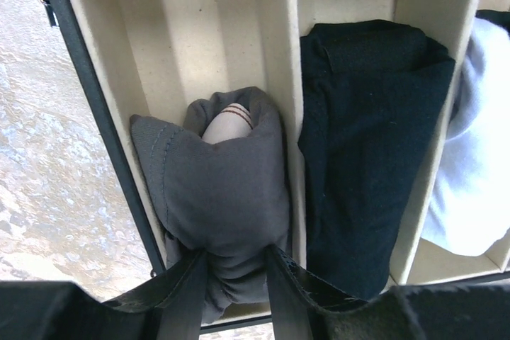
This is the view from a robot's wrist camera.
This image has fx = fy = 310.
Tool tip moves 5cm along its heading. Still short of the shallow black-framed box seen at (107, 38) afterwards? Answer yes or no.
No.
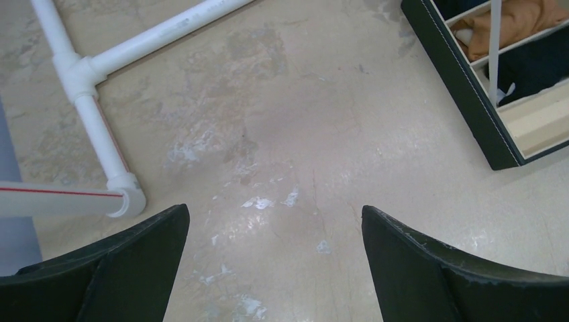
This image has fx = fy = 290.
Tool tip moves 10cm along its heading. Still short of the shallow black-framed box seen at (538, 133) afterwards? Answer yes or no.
Yes.
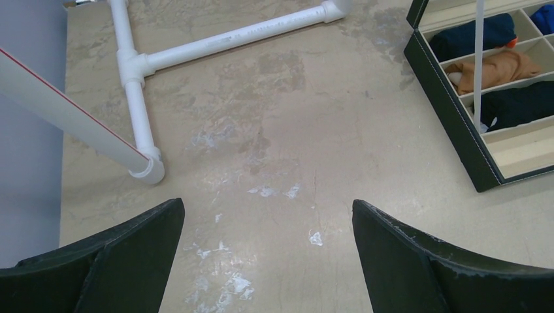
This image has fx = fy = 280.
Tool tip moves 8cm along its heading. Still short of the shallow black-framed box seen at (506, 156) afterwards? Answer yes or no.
Yes.
